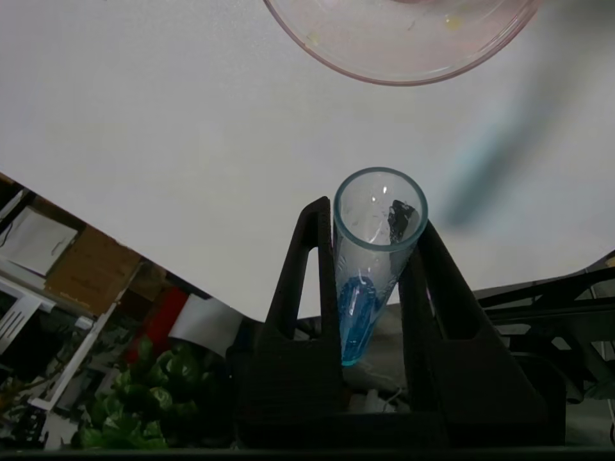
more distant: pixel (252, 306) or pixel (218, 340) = Pixel (218, 340)
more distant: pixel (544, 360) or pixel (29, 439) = Pixel (29, 439)
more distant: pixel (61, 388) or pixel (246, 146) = Pixel (61, 388)
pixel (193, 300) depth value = 2.5 m
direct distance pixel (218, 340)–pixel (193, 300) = 0.3 m
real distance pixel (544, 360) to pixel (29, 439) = 2.6 m
